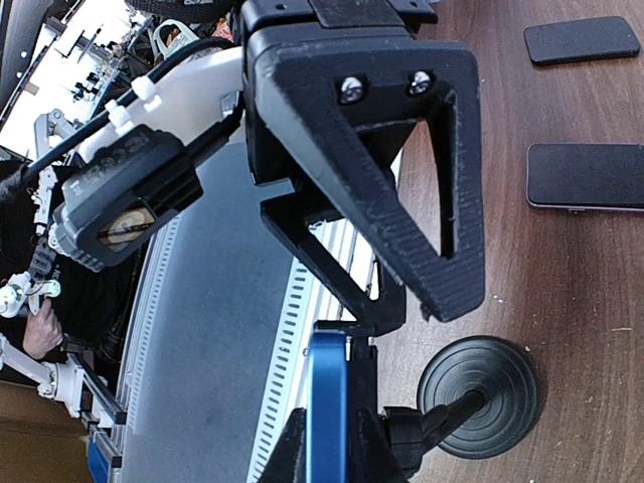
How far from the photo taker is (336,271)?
138 mm

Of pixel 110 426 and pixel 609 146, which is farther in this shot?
pixel 110 426

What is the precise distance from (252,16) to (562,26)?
0.442 metres

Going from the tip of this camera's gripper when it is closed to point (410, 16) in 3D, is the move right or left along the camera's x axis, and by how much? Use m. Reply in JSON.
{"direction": "right", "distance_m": 0.024}

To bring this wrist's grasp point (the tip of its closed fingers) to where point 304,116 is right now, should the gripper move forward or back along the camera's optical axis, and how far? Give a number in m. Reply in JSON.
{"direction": "back", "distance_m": 0.019}

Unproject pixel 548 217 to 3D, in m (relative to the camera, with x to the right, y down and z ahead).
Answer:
(0.208, -0.020, 0.274)

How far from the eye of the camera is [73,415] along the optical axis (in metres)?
0.673

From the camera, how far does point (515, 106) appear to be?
325 mm

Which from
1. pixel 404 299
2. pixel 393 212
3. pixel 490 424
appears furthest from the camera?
pixel 490 424

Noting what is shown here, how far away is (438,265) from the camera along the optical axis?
0.264ft

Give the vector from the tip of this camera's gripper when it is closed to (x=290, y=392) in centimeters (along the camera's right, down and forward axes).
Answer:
(-4.5, 12.6, 28.0)

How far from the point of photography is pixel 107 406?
0.592m

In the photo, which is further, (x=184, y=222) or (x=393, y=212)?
(x=184, y=222)

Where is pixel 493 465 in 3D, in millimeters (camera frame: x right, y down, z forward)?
(146, 198, 229)

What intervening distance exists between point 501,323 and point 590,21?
0.390 m

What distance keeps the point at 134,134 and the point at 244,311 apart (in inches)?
15.30

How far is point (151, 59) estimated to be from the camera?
2866mm

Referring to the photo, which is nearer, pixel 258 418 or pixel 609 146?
pixel 609 146

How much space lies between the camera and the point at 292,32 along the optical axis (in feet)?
0.240

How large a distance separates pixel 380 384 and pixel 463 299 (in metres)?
0.271

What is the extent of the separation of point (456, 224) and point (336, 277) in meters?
0.064

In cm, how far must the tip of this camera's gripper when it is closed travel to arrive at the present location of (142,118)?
11.9

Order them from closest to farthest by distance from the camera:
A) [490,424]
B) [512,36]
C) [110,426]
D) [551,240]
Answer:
1. [490,424]
2. [551,240]
3. [512,36]
4. [110,426]

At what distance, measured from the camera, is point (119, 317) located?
2.812ft

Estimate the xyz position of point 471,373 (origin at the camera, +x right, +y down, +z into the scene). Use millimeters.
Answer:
(125, 116, 262)

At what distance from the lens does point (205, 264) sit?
545 mm

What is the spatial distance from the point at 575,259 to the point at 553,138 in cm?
12.9
